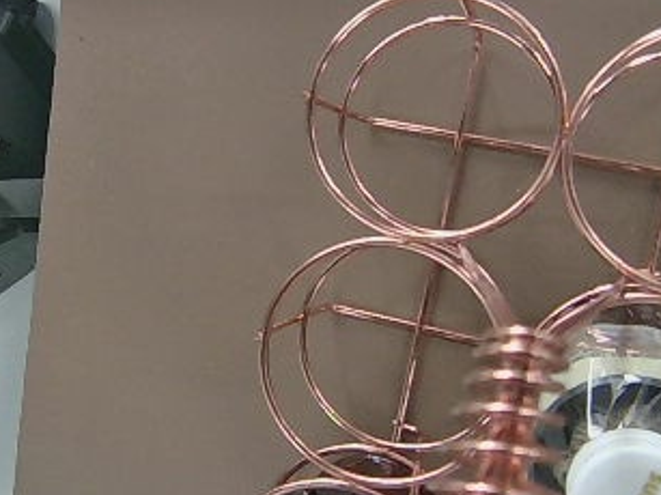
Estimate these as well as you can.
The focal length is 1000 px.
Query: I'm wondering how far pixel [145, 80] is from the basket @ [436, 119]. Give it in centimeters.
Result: Roughly 14.4 cm in a straight line.
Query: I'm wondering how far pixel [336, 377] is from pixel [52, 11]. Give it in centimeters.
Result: Roughly 30.4 cm in a straight line.
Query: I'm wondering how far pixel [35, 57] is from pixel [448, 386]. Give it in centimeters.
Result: Roughly 28.5 cm in a straight line.
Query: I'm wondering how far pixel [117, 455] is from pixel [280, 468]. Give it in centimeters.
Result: Roughly 8.5 cm in a straight line.
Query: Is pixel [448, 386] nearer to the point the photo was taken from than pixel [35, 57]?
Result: yep
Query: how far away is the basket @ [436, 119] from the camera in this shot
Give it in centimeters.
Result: Its depth is about 46.2 cm.
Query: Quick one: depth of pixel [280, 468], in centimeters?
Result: Approximately 48.1 cm.
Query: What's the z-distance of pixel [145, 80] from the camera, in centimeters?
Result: About 49.0 cm.
